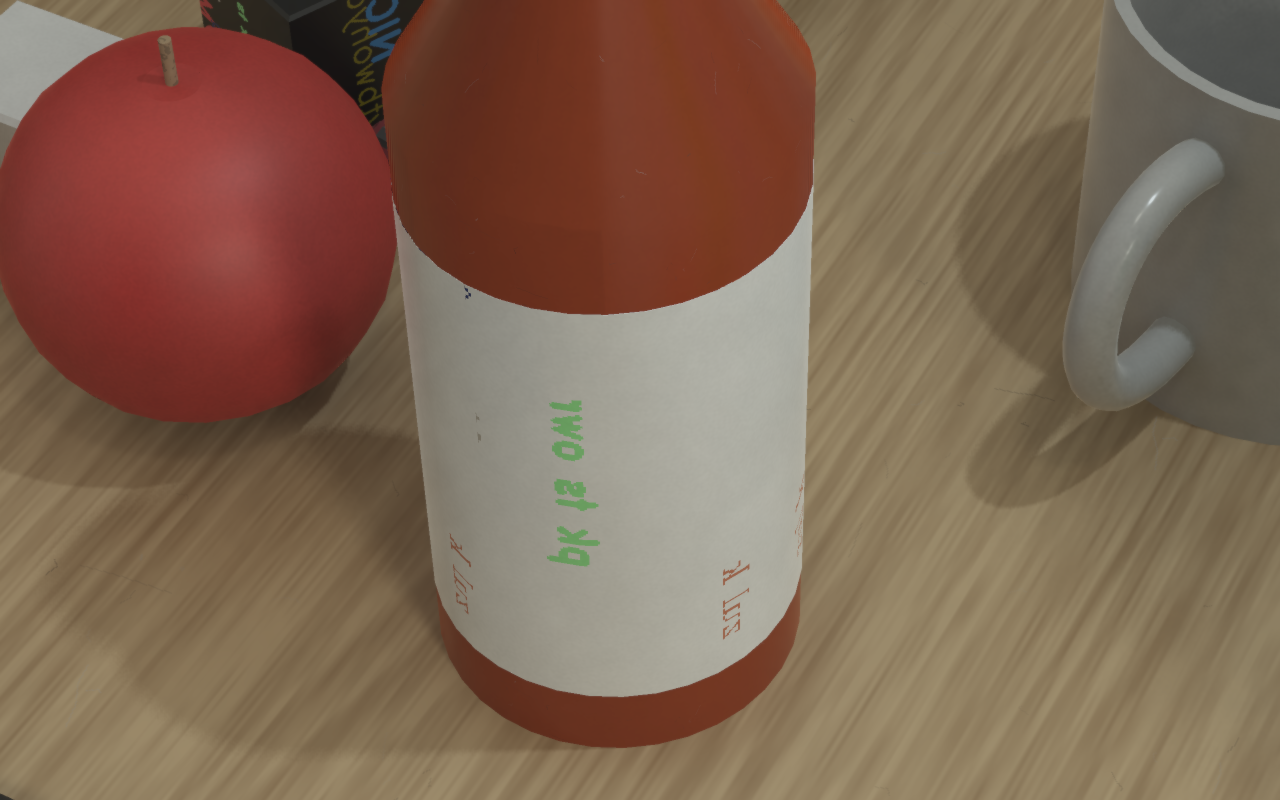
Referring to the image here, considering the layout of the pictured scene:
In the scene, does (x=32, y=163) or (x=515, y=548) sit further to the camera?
(x=32, y=163)

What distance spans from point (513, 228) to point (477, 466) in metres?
0.059

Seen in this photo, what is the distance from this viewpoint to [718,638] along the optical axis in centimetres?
50.2

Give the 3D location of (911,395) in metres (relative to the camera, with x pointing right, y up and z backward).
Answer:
(0.055, 0.001, -0.577)

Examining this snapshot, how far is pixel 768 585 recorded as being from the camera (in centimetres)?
50.4

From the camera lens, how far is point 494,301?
0.442 m

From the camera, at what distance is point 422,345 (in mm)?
468

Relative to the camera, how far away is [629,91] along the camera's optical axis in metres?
0.420

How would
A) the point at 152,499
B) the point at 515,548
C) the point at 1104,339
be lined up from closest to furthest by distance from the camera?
the point at 515,548 → the point at 1104,339 → the point at 152,499

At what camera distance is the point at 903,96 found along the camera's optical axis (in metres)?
0.642

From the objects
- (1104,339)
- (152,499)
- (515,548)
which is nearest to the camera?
(515,548)

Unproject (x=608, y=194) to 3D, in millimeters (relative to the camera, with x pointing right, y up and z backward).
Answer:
(-5, 31, -424)

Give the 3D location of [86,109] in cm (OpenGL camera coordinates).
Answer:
(-10.4, 5.4, -53.5)

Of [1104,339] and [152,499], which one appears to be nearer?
[1104,339]

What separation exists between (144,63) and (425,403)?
0.349 ft

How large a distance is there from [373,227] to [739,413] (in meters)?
0.112

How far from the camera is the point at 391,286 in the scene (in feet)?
1.976

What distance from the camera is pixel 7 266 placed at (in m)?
0.544

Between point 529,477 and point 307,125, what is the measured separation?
0.344 feet

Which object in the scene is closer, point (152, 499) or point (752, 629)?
point (752, 629)

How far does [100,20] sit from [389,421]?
151 millimetres

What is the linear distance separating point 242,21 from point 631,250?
211 millimetres

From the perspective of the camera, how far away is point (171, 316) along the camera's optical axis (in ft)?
1.734
